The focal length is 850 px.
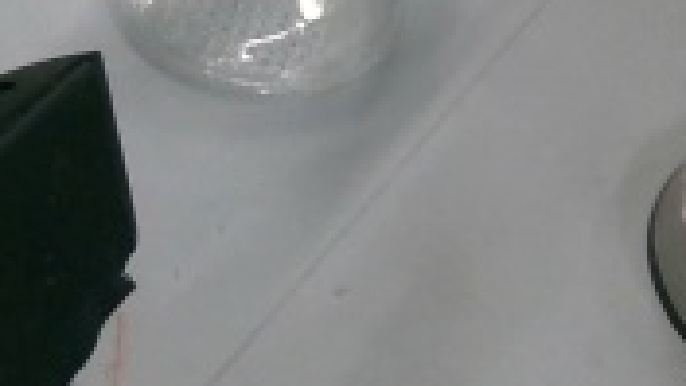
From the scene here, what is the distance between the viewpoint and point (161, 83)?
212mm

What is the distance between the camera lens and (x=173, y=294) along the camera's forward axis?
0.18 m

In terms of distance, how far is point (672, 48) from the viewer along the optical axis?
9.09 inches

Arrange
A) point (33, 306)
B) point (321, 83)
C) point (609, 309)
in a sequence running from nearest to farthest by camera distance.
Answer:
point (33, 306)
point (609, 309)
point (321, 83)

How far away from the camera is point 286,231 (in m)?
0.19

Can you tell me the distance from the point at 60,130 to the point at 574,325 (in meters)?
0.13

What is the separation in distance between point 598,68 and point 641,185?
1.52 inches

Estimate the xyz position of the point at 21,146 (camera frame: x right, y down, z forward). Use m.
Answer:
(-0.026, -0.004, 0.077)

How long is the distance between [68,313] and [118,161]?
0.63 inches

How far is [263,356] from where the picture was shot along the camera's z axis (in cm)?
17.6

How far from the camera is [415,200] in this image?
19.8 cm

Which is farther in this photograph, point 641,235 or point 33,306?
point 641,235

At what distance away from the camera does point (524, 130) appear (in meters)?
0.21

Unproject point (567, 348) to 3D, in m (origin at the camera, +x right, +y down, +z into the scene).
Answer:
(0.049, 0.034, 0.180)

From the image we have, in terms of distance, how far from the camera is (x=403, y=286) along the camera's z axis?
186mm

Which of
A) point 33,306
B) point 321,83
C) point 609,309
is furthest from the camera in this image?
point 321,83

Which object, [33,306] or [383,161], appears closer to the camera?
[33,306]

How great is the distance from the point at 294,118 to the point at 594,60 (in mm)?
85

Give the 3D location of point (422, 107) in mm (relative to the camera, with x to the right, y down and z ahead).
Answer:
(21, -22, 213)

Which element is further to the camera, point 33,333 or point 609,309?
point 609,309

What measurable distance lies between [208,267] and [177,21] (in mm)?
57

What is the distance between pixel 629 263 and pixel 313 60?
9.0 centimetres

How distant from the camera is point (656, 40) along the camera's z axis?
0.760ft
